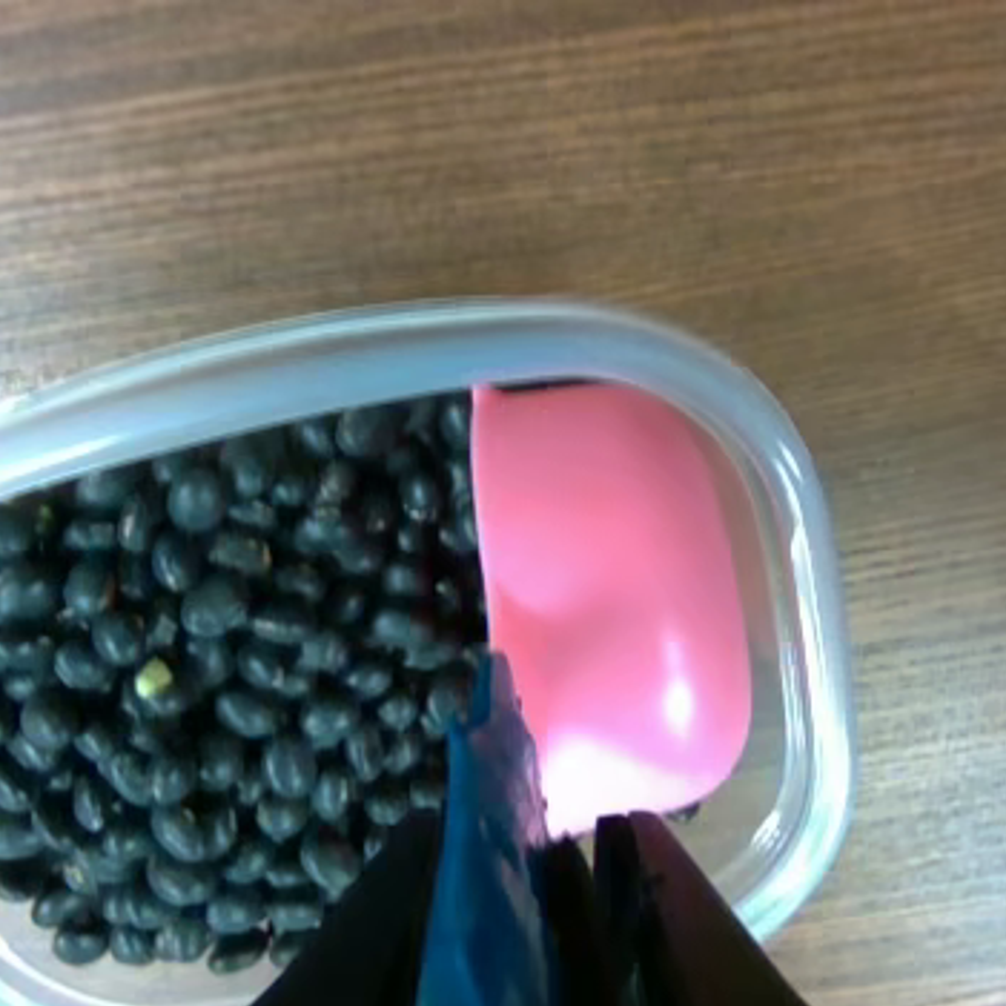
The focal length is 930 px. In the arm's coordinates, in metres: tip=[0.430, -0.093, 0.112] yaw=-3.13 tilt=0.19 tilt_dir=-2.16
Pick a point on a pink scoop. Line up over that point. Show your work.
Pink scoop: at (600, 525)
Going straight down, the gripper lands at: (505, 659)
Offset right in the image: about 0.014 m
Offset up in the image: about 0.020 m
Image right, in the arm's axes = (cos(yaw), sin(yaw)) = (cos(-3.13), sin(-3.13)) = (-1.000, -0.012)
Image up, in the arm's axes = (-sin(yaw), cos(yaw)) = (0.012, -1.000)
Move = offset right * image right + offset up * image up = 0.014 * (-1.000, -0.012) + 0.020 * (0.012, -1.000) = (-0.014, -0.020) m
New position = tip + move = (0.430, -0.093) + (-0.014, -0.020) = (0.416, -0.113) m
Length of the move = sqrt((-0.014)^2 + (-0.020)^2) = 0.024 m
Lined up before moving (within 0.02 m)? 0.024 >= 0.02, so no
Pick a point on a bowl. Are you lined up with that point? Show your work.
Bowl: at (239, 382)
Going straight down, the gripper lands at: (505, 659)
Offset right in the image: about -0.036 m
Offset up in the image: about 0.041 m
Image right, in the arm's axes = (cos(yaw), sin(yaw)) = (cos(-3.13), sin(-3.13)) = (-1.000, -0.012)
Image up, in the arm's axes = (-sin(yaw), cos(yaw)) = (0.012, -1.000)
Move = offset right * image right + offset up * image up = -0.036 * (-1.000, -0.012) + 0.041 * (0.012, -1.000) = (0.036, -0.041) m
New position = tip + move = (0.430, -0.093) + (0.036, -0.041) = (0.466, -0.134) m
Length of the move = sqrt(0.036^2 + (-0.041)^2) = 0.055 m
Lined up (within 0.02 m)? 0.055 >= 0.02, so no
